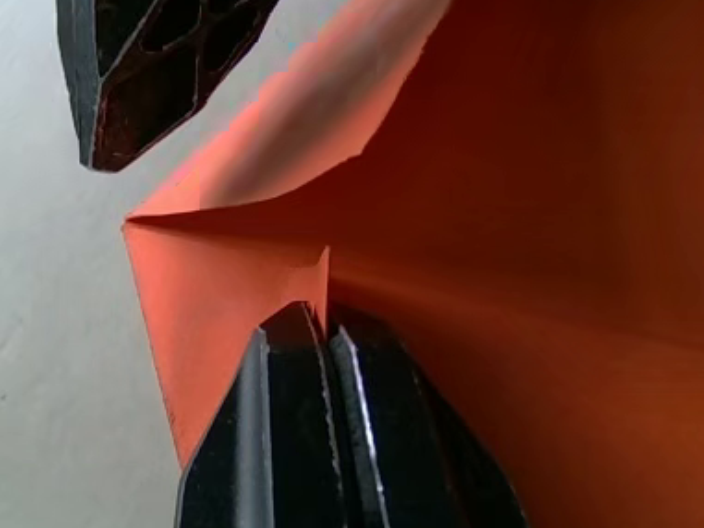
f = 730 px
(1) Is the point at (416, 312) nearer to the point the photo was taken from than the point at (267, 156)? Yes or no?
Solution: yes
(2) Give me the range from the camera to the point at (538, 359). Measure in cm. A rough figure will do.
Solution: 9
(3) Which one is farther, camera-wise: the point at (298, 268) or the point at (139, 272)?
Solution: point at (139, 272)
